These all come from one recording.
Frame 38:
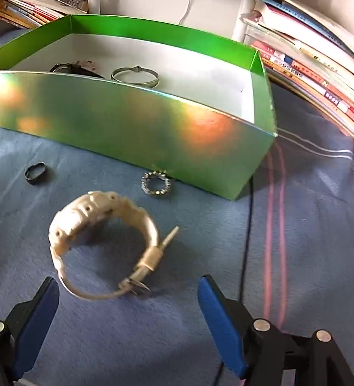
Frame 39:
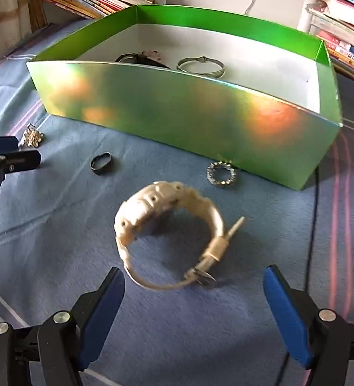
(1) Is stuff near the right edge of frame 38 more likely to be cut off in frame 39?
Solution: yes
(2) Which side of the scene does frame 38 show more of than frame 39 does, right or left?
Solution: right
